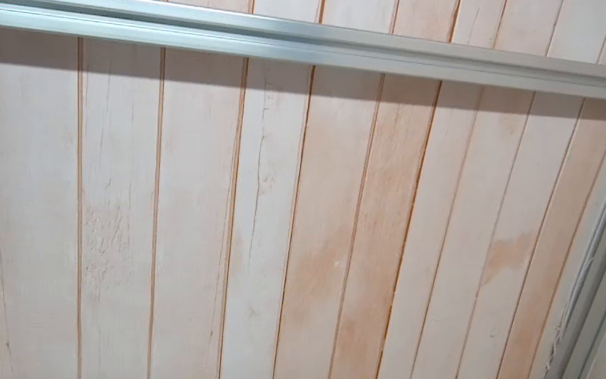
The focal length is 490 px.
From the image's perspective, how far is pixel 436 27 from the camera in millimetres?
489

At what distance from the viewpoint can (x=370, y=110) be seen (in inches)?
19.23

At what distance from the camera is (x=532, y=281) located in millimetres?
629

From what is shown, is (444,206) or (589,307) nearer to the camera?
(444,206)

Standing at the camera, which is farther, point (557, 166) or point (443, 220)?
point (557, 166)

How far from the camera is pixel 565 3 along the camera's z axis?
1.756 feet

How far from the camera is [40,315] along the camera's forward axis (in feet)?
1.365

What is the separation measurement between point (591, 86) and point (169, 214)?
42.5 centimetres

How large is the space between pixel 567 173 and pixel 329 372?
34.2 centimetres

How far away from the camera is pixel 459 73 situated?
1.523ft

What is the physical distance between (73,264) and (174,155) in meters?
0.131

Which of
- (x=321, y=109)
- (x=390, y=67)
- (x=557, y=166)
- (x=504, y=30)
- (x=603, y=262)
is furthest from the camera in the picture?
(x=603, y=262)

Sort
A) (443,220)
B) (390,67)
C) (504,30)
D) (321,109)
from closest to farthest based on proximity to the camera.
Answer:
1. (390,67)
2. (321,109)
3. (504,30)
4. (443,220)

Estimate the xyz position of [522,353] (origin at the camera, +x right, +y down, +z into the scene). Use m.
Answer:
(0.276, 0.200, 0.657)

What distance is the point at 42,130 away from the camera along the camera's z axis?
0.383 meters

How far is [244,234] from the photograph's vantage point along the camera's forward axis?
0.471 meters

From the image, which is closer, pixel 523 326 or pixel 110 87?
pixel 110 87

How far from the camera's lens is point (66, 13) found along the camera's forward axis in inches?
13.39

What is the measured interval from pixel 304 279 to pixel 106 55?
0.904ft

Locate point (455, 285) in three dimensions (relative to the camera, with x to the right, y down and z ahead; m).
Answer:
(0.170, 0.106, 0.584)

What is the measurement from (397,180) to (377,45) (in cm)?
14.3

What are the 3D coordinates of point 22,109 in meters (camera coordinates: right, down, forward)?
(-0.227, -0.060, 0.374)

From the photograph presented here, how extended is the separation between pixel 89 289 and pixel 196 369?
0.454 ft
